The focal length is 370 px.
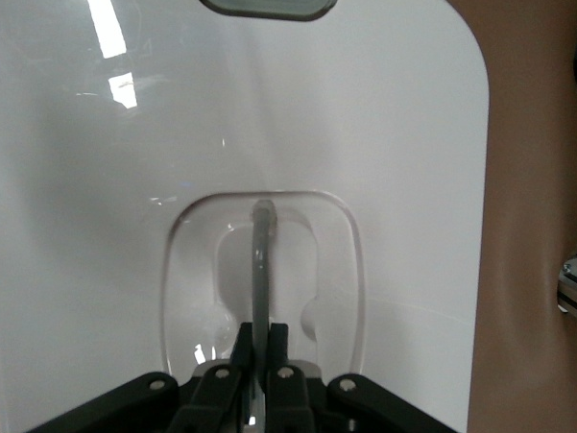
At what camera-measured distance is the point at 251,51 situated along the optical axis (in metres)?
0.15

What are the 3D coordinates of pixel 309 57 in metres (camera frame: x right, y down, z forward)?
(0.009, -0.067, 0.156)

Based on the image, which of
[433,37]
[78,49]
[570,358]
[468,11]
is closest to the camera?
[78,49]

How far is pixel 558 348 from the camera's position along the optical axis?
55.1cm

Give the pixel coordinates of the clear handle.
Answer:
(260,271)

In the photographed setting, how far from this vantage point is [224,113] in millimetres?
155

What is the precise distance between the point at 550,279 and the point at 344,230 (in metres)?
0.49

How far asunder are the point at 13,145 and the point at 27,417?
4.76 inches

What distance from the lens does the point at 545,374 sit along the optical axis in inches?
22.19

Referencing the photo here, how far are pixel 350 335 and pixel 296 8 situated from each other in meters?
0.15

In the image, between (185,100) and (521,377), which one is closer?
(185,100)

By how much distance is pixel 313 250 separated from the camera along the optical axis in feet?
0.56

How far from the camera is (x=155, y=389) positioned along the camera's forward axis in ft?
0.35

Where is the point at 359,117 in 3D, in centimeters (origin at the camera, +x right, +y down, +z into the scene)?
(3.1, -4.4, 16.5)

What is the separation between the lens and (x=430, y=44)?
0.538 ft

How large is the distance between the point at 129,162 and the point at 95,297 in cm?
6.0

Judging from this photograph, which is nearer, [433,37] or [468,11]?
[433,37]

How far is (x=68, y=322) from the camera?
6.23 inches
